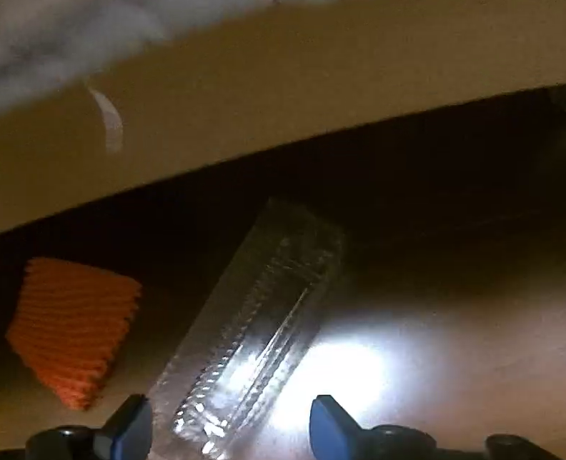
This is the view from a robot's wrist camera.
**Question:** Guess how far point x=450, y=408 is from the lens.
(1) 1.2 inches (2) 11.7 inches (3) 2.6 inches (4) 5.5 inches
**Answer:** 2

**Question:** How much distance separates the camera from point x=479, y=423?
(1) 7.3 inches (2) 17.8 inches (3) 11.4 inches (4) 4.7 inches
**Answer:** 3

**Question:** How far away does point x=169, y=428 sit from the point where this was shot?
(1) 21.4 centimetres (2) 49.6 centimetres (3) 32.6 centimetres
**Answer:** 3

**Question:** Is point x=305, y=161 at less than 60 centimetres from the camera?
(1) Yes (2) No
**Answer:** 1

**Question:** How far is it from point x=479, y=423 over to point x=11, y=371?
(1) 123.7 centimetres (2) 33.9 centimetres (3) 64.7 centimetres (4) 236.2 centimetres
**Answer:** 2

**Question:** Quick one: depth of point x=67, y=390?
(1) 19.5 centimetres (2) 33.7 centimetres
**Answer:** 2

